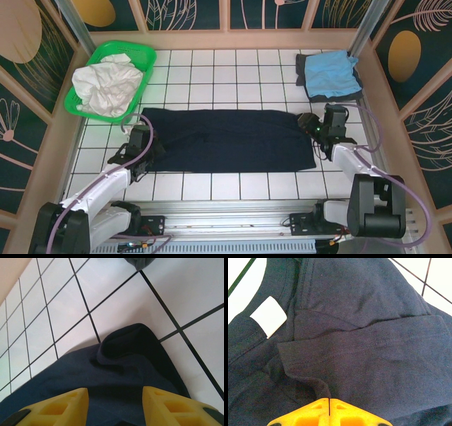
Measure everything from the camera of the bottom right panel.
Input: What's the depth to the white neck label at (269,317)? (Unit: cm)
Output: 13.8 cm.
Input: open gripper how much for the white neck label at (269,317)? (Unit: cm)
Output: About 2.5 cm, judging by the image.
